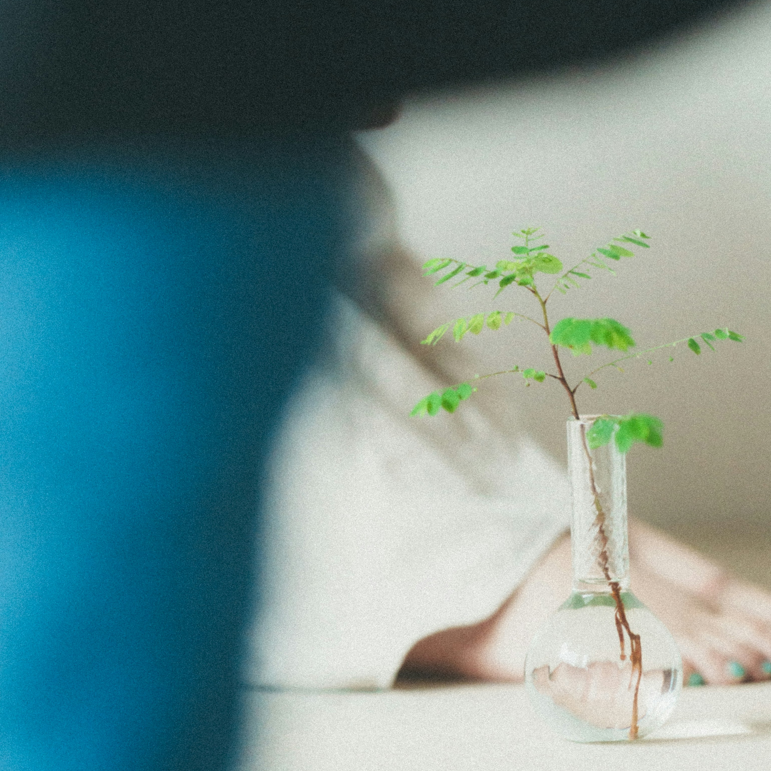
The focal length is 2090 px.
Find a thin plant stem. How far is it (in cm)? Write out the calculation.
Position in the image: (604, 536)
Edges: (535, 289), (634, 739)
Span in pixels = √((634 - 535)² + (739 - 289)²) = 461 px
True span ≈ 22.7 cm
Depth = focal length · true span / span in pixels = 2090 · 22.7 / 461 = 102.9 cm
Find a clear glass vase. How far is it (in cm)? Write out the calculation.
Position in the image: (603, 618)
Edges: (591, 416), (608, 739)
Span in pixels = √((608 - 591)² + (739 - 416)²) = 323 px
True span ≈ 16.1 cm
Depth = focal length · true span / span in pixels = 2090 · 16.1 / 323 = 104.2 cm
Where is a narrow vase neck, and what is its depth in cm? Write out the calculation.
Position in the image: (597, 513)
Edges: (588, 416), (604, 593)
Span in pixels = √((604 - 588)² + (593 - 416)²) = 178 px
True span ≈ 8.8 cm
Depth = focal length · true span / span in pixels = 2090 · 8.8 / 178 = 103.3 cm
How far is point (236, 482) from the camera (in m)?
1.31
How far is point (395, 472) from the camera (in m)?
1.29
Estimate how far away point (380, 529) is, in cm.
126.5
